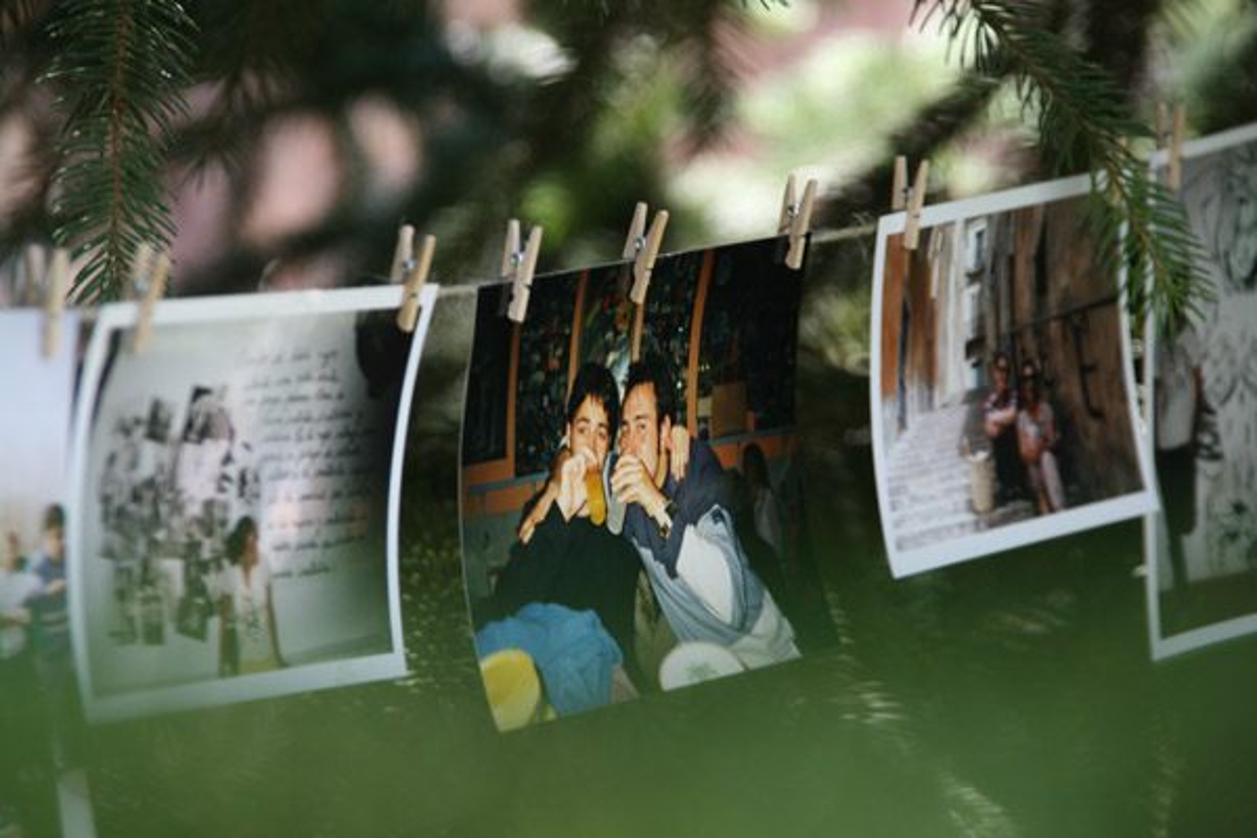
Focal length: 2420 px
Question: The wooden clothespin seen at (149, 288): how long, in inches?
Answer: ~0.9 in

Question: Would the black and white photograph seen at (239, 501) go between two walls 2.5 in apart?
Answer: no

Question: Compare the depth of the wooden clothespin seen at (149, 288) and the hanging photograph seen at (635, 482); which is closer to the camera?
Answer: the wooden clothespin

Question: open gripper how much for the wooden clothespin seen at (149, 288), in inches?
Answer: ~0.3 in

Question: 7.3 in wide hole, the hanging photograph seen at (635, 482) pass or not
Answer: yes

